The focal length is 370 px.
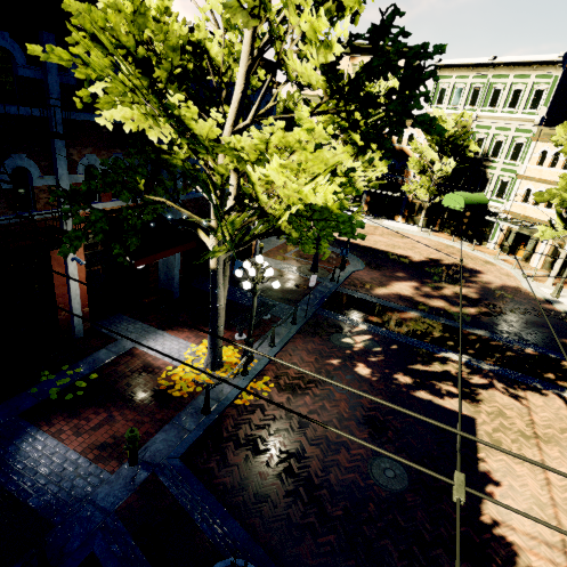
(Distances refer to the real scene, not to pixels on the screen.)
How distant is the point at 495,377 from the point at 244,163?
12299 mm

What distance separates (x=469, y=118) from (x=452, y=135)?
253 centimetres

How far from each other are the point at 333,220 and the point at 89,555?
775 cm

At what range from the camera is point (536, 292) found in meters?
23.0

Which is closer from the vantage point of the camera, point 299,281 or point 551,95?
point 299,281

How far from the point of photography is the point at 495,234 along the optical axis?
1249 inches

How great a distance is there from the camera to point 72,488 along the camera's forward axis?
718 centimetres

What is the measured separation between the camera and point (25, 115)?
8785 millimetres

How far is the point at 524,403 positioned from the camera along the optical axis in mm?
12392

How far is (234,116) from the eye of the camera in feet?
25.7

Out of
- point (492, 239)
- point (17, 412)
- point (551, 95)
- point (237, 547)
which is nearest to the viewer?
point (237, 547)

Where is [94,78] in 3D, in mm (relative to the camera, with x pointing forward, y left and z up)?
(6453, 3334, 3600)

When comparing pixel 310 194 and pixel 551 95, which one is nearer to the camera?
pixel 310 194

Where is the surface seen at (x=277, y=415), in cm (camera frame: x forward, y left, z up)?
(1012, 17, -372)

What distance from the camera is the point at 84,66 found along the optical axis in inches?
245

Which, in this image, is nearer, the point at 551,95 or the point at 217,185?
the point at 217,185

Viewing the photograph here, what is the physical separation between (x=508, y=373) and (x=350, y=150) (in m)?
12.0

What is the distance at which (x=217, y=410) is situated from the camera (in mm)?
9762

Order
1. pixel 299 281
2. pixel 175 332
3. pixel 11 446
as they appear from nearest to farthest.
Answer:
pixel 11 446 < pixel 175 332 < pixel 299 281

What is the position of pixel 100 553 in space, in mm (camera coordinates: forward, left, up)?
(6194, 3198, -4740)

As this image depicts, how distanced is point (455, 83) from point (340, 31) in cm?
3453

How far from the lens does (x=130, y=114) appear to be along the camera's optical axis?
7606 mm

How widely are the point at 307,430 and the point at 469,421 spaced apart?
5.19 meters
